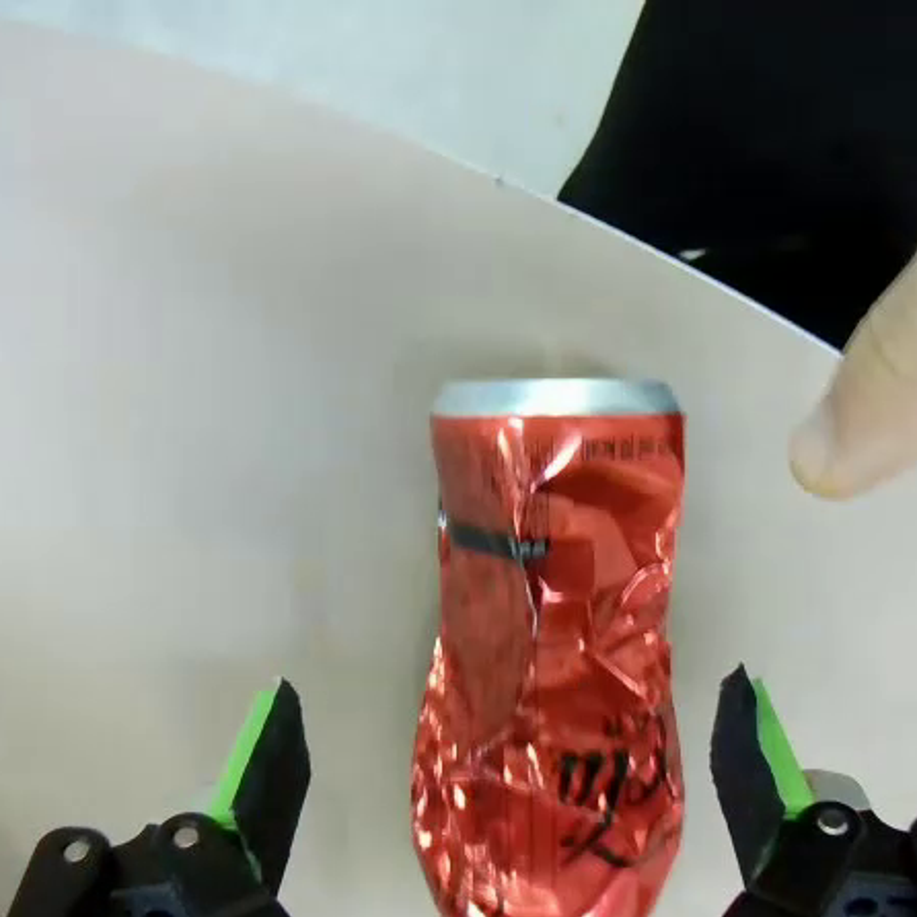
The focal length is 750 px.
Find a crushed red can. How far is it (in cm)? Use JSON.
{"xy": [547, 772], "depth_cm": 13.8}
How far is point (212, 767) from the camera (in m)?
0.174
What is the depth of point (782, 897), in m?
0.079
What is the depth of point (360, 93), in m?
1.012
